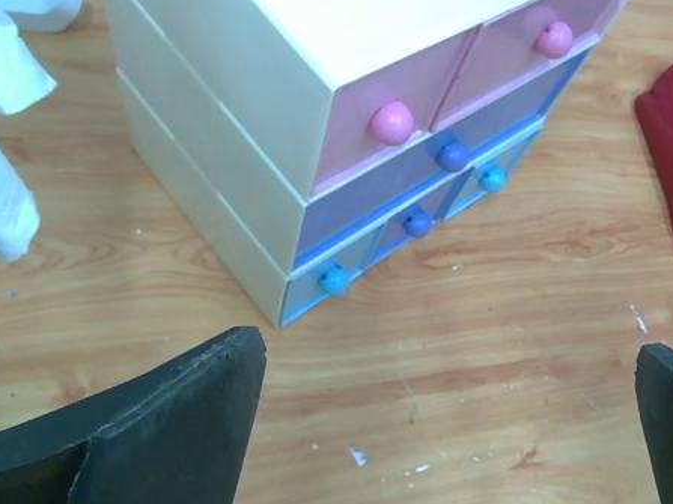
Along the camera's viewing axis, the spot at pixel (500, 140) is 0.431 metres out.
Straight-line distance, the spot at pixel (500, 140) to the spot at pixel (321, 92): 0.225 metres.
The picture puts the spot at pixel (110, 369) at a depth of 0.414 metres.
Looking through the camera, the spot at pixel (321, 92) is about 0.239 metres away.
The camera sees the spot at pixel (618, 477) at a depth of 0.427 metres.
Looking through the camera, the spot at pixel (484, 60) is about 0.300 metres away.
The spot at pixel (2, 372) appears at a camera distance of 0.405 metres.
